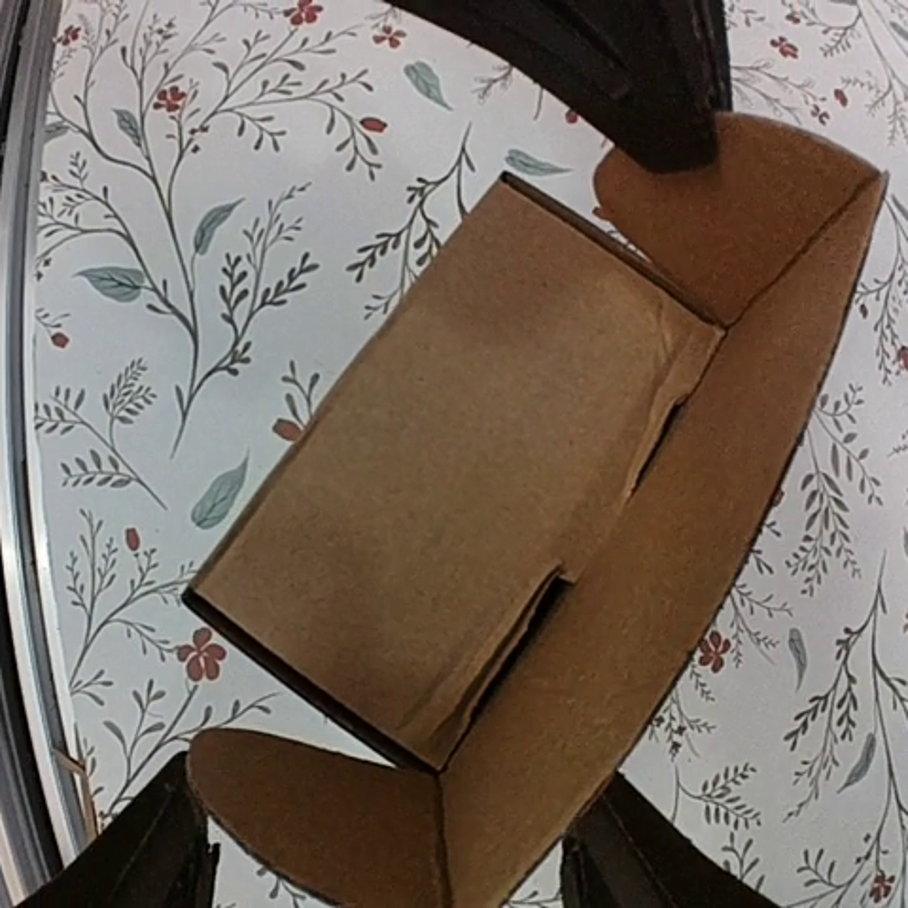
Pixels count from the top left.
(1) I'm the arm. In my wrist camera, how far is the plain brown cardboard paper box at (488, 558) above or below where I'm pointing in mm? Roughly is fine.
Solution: 21 mm up
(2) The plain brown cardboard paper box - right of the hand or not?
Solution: yes
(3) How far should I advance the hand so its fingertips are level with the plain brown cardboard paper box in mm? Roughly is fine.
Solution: 33 mm
